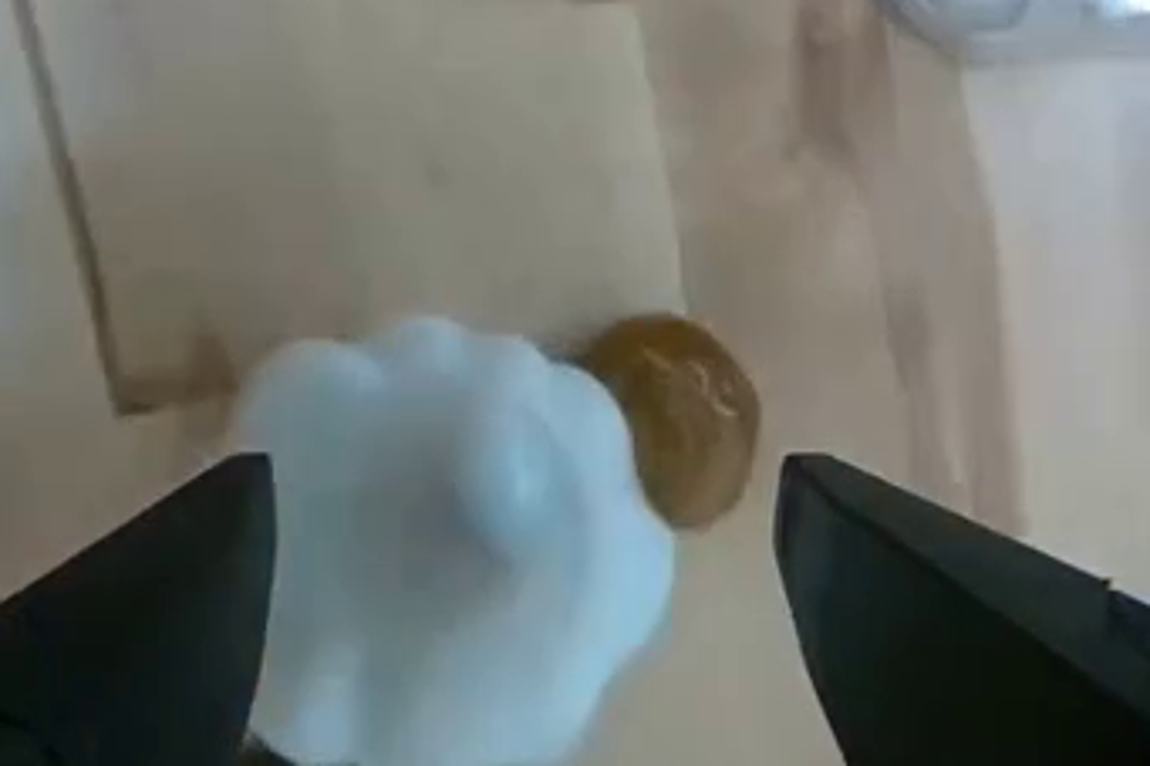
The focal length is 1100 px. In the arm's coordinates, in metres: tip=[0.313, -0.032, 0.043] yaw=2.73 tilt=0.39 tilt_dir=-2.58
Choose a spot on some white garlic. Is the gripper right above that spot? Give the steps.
White garlic: at (453, 558)
Going straight down, the gripper lands at: (535, 503)
Error right in the image ≈ -0.008 m
Error up in the image ≈ -0.007 m
Image right, in the arm's axes = (cos(yaw), sin(yaw)) = (cos(2.73), sin(2.73)) = (-0.916, 0.400)
Image up, in the arm's axes = (-sin(yaw), cos(yaw)) = (-0.400, -0.916)
Move = error right × image right + error up × image up = -0.008 × (-0.916, 0.400) + (-0.007) × (-0.400, -0.916) = (0.010, 0.003) m
New position = tip + move = (0.313, -0.032) + (0.010, 0.003) = (0.323, -0.029) m
Length of the move = √(0.010² + 0.003²) = 0.010 m
Lined up (within 0.02 m)? 0.010 < 0.02, so yes
